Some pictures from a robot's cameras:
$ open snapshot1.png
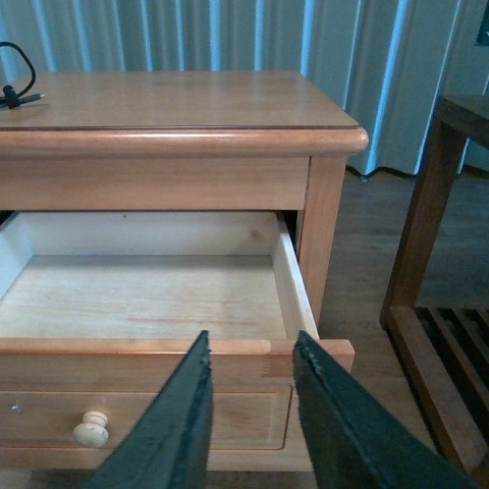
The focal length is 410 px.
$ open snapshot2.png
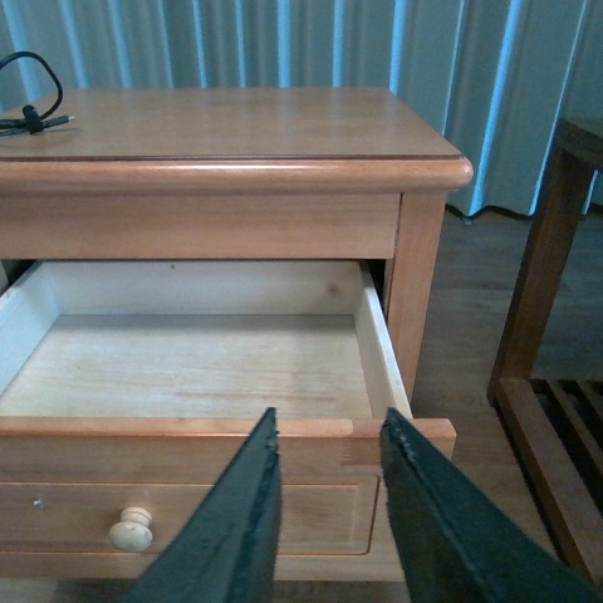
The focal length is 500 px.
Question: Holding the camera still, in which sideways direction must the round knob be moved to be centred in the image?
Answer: right

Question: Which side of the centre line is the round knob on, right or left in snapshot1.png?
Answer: left

